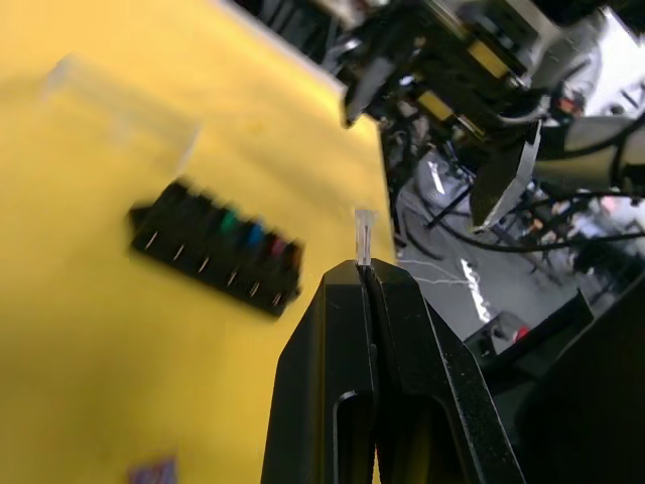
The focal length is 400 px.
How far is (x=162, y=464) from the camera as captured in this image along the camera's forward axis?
151mm

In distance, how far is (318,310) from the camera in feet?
0.235

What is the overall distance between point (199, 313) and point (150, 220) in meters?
0.054

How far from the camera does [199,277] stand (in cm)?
21.7

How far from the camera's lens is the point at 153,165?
0.857 feet

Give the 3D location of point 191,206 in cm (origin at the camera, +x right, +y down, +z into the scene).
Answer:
(-7.1, -1.8, 21.6)

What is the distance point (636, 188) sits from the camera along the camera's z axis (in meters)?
0.322

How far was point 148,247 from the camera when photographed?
0.207 meters

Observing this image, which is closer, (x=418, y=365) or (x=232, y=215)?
(x=418, y=365)

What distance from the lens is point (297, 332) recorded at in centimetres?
7.0

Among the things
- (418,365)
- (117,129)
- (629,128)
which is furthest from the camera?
(629,128)

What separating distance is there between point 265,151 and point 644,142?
31.5 cm

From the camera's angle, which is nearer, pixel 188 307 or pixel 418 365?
pixel 418 365

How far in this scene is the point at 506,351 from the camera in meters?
0.622

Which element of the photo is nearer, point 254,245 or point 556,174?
point 254,245

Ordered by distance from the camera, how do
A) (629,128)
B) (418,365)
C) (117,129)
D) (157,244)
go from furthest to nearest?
1. (629,128)
2. (117,129)
3. (157,244)
4. (418,365)

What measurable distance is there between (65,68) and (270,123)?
0.608ft

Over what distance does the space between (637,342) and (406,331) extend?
0.897 ft

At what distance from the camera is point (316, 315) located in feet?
0.232

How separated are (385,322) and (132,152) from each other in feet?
0.799

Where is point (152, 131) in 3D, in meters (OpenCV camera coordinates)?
(-0.120, -0.076, 0.281)

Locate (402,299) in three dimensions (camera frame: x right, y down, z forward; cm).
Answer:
(1.4, 1.1, 7.1)

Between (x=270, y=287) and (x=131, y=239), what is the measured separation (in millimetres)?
80
